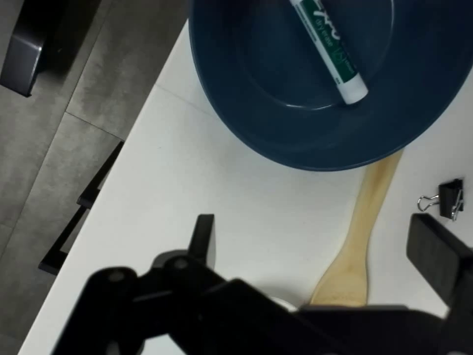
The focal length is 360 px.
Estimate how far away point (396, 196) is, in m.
0.34
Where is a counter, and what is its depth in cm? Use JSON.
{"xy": [268, 207], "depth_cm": 32.7}
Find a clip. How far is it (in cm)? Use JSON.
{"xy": [451, 196], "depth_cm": 33.3}
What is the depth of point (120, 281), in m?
0.10
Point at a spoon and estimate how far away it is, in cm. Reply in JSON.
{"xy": [365, 222], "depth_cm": 34.4}
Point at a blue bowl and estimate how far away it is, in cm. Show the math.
Location: (431, 94)
Endpoints: (202, 85), (461, 85)
Size in the image = 461 - 202 = 259 px
Real size ≈ 15.8 cm
Distance = focal length * real size / size in the image = 360 * 15.8 / 259 = 22.0 cm
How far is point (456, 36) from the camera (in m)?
0.23
